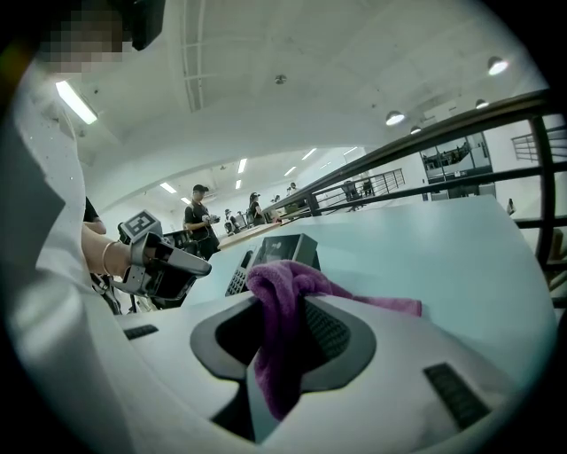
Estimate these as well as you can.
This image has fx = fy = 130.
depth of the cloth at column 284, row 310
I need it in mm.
82 mm
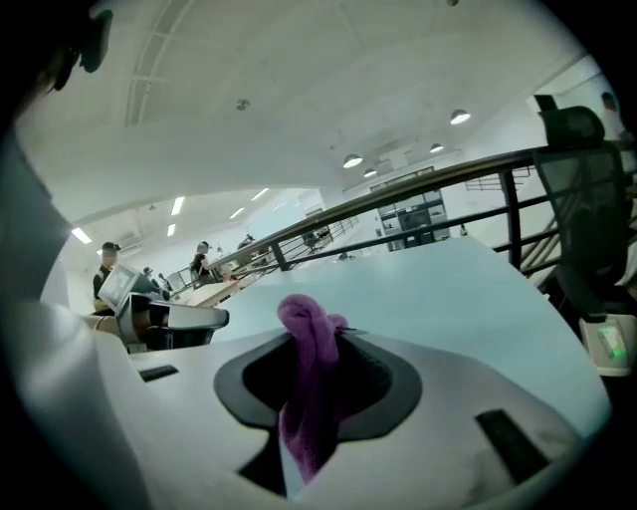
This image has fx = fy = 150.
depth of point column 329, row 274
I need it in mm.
664 mm
